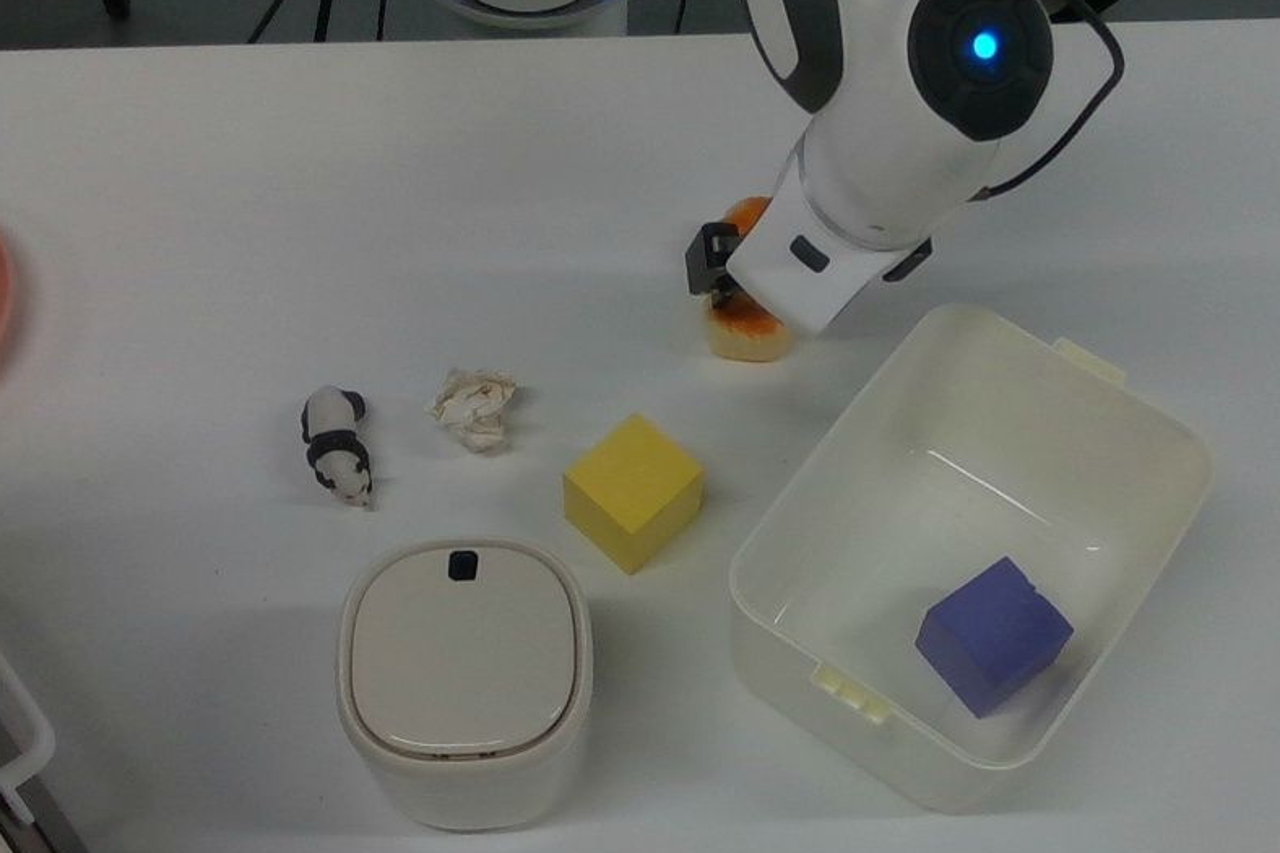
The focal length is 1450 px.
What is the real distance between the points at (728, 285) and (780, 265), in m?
0.15
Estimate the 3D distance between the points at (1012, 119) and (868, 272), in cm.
13.7
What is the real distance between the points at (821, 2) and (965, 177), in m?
0.10
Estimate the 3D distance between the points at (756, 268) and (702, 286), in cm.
14.7
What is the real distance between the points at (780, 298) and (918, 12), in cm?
17.6
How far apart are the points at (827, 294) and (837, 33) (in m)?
0.14
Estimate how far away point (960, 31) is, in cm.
62.4
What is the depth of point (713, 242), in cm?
85.9
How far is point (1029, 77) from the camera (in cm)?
63.3
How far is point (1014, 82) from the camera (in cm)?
63.1
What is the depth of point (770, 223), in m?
0.76
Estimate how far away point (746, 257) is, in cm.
76.0
